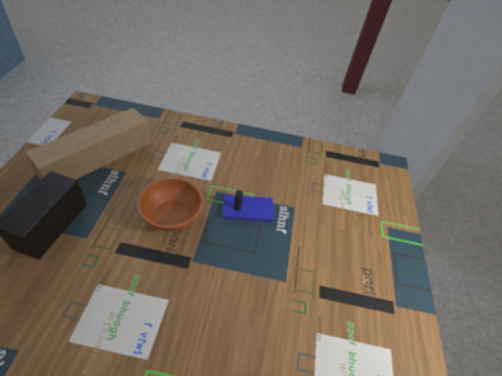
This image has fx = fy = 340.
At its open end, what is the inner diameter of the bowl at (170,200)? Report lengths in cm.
9.1cm
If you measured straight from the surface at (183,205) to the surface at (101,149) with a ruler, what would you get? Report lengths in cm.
17.0cm
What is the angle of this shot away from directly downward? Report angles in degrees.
42 deg
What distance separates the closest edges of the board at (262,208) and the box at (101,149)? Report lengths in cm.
18.9cm
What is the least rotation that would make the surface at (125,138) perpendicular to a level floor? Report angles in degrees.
0 deg
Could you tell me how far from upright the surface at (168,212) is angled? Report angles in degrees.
90 deg
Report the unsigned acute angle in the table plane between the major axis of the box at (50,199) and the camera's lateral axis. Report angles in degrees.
72 deg
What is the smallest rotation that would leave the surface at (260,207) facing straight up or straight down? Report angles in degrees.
0 deg
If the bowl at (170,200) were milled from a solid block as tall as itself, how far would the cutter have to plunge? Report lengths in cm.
3.1cm
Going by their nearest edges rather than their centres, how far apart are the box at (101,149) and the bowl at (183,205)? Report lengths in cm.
11.1cm
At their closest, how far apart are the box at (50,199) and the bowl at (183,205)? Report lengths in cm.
8.5cm
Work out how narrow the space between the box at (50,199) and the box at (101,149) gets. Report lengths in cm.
2.0cm
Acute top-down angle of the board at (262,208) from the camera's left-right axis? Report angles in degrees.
0 deg
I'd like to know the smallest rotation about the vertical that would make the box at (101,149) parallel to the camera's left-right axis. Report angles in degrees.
45 deg
